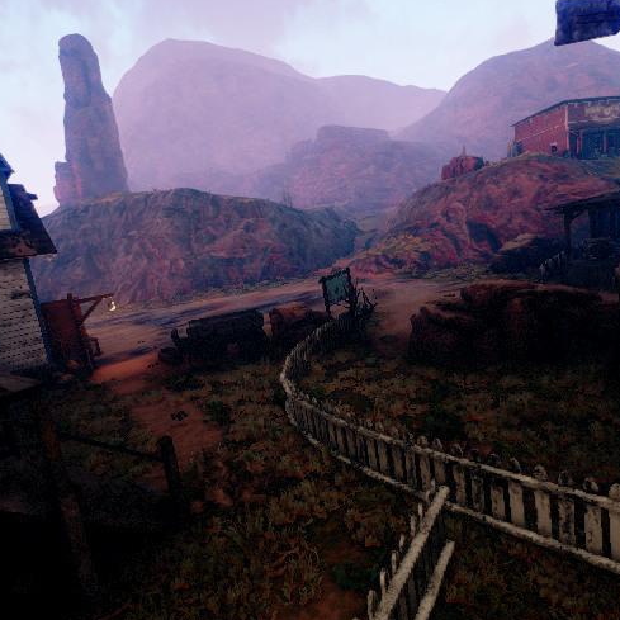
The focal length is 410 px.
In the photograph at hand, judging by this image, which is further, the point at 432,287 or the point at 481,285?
the point at 432,287

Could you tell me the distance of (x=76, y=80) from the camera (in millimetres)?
66142

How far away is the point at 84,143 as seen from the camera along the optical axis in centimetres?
6621

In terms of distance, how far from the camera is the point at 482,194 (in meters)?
36.2

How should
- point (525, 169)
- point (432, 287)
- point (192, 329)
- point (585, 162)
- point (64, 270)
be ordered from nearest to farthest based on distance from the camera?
point (192, 329), point (432, 287), point (525, 169), point (585, 162), point (64, 270)

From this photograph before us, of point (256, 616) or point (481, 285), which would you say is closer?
point (256, 616)

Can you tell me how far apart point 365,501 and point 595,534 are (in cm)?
286

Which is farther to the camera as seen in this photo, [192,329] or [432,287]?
[432,287]

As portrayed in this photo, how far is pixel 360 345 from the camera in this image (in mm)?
14490

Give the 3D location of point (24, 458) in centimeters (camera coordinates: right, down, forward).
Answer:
(-647, 335, 921)

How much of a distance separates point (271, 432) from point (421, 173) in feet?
237

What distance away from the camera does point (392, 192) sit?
69.9 m

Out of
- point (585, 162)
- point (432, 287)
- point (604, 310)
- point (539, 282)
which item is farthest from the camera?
point (585, 162)

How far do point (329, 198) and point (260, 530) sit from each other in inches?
2795

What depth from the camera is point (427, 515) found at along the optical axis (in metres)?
4.52

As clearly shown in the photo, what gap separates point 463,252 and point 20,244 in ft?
97.5

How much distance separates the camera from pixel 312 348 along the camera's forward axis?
14.3 meters

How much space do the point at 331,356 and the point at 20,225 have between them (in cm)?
1210

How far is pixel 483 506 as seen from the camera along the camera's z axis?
5424 mm

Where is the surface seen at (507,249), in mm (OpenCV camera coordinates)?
(12501, -3892, 25738)

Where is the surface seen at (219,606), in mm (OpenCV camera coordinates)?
(-1030, 3382, 4720)

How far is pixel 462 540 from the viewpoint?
17.1 feet

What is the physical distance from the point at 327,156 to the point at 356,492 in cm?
7837
